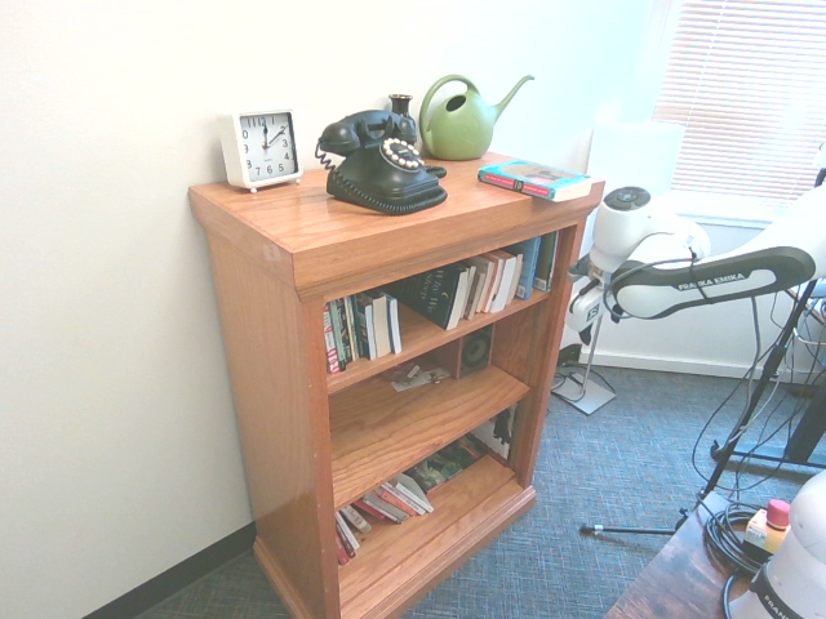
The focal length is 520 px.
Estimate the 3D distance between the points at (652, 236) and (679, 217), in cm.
5.0
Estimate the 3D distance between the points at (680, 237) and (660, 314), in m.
0.120
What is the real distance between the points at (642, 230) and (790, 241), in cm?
21.5
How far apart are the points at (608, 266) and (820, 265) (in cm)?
30.3
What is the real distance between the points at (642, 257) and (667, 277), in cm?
6.2
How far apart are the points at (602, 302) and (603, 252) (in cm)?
12.6
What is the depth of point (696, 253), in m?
0.771
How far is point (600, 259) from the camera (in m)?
0.876
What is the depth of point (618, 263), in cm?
86.4
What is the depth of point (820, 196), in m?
0.608
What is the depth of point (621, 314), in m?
1.059
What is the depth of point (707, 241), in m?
0.788
